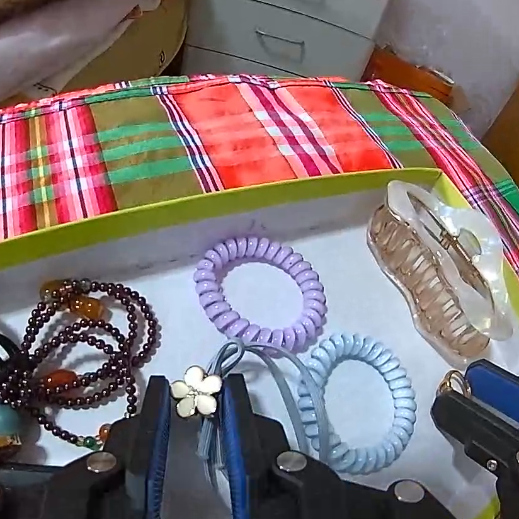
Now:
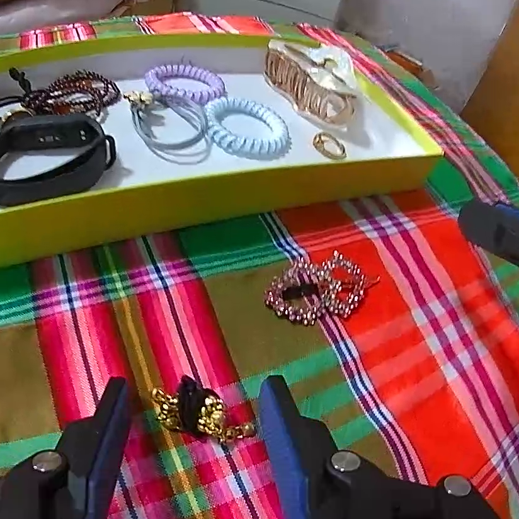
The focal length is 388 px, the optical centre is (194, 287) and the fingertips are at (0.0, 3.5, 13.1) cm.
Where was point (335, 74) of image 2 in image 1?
[476, 266]
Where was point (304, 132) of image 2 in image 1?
[425, 377]
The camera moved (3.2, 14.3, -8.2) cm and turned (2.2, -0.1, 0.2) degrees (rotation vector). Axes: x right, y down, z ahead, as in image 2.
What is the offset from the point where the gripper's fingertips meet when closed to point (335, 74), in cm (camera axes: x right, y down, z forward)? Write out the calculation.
Same point in image 1: (476, 266)
Lens distortion: too large to triangulate
Estimated depth ~ 22.7 cm
Right of the camera ~ 9.8 cm
Down from the camera ~ -14.8 cm
From the fingertips = (right, down, depth) - fingertips = (9.8, -14.8, 22.7) - (0.0, 3.5, 13.1) = (9.8, -18.3, 9.6) cm
Is that point where the fingertips would close? no
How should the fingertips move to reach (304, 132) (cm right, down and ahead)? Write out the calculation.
Same point in image 1: (425, 377)
Lens distortion: too large to triangulate
Estimated depth ~ 22.9 cm
Right of the camera ~ 7.1 cm
Down from the camera ~ -10.0 cm
From the fingertips = (right, down, depth) - fingertips = (7.1, -10.0, 22.9) - (0.0, 3.5, 13.1) = (7.1, -13.5, 9.8) cm
Is that point where the fingertips would close? no
